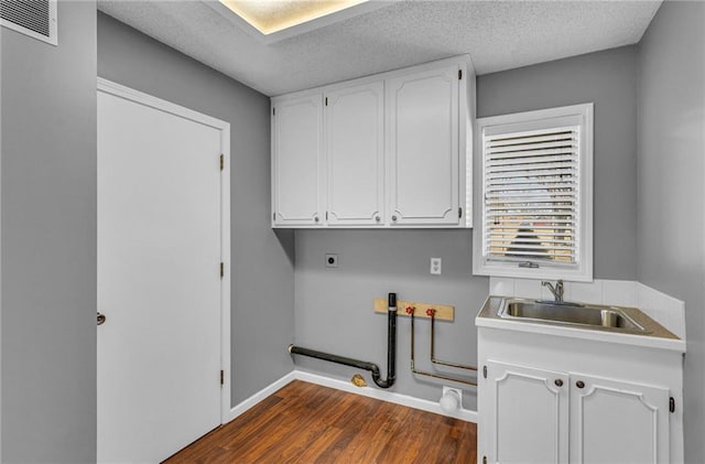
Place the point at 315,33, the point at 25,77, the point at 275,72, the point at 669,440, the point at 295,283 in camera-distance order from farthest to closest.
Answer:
the point at 295,283
the point at 275,72
the point at 315,33
the point at 669,440
the point at 25,77

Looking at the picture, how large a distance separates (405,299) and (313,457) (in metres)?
1.19

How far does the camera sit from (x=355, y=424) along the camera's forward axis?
2393 mm

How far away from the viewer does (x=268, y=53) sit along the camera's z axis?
2.11 meters

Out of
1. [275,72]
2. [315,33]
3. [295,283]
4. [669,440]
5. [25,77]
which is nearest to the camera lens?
[25,77]

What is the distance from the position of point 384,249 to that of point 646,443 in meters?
1.76

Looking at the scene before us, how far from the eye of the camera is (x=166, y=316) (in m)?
2.07

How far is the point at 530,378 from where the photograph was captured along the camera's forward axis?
1.71 metres

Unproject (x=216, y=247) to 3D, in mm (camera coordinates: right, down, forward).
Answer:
(-909, 103, 2371)

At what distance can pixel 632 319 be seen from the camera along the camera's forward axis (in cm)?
183

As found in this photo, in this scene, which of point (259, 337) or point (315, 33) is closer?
point (315, 33)

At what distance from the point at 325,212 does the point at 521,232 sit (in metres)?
1.32

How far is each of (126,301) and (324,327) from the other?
1.54 meters

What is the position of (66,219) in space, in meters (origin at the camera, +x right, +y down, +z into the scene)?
(-0.89, -0.04, 1.10)

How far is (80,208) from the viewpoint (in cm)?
114

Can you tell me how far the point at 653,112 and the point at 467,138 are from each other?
2.93ft

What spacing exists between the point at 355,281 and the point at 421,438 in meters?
1.17

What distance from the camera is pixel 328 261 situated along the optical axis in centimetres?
296

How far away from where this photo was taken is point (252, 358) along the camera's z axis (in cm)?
266

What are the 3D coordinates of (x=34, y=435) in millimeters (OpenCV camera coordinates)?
(-918, 589, 1025)

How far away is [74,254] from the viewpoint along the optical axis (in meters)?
1.12

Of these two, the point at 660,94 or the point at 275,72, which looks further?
the point at 275,72

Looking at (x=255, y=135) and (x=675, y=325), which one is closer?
(x=675, y=325)
